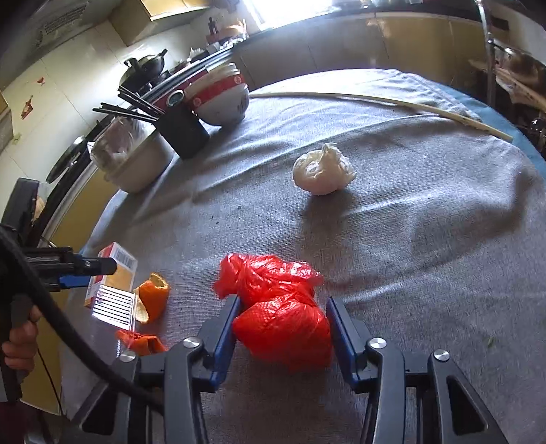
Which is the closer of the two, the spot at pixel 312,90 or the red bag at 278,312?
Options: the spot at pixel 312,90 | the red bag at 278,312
the red bag at 278,312
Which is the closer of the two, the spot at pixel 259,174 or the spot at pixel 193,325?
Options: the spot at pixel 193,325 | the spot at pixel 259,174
the spot at pixel 193,325
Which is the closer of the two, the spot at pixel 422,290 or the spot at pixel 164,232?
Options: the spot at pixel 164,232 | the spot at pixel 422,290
the spot at pixel 422,290
